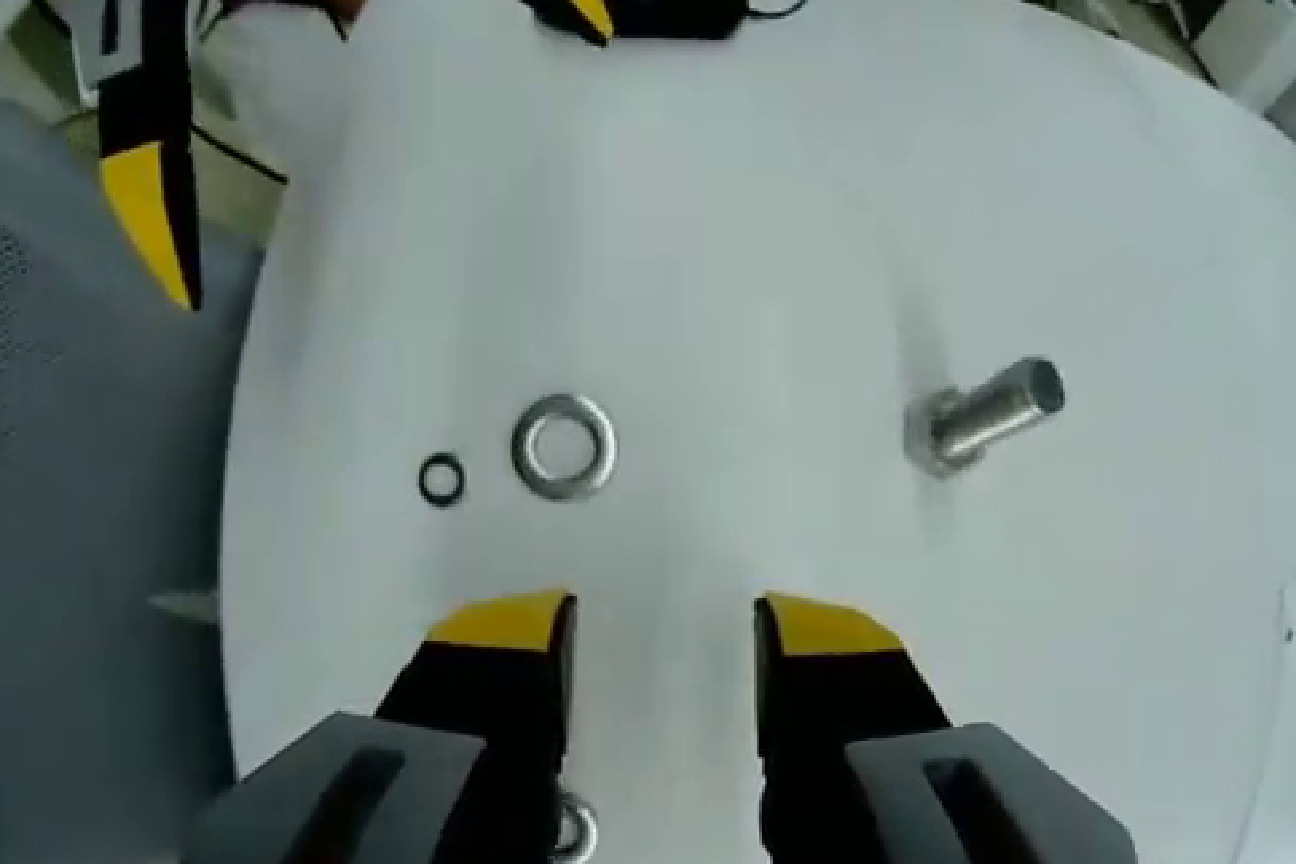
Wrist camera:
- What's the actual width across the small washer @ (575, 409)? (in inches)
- The small washer @ (575, 409): about 1.4 inches.
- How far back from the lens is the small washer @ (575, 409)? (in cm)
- Roughly 19.5 centimeters from the viewpoint.
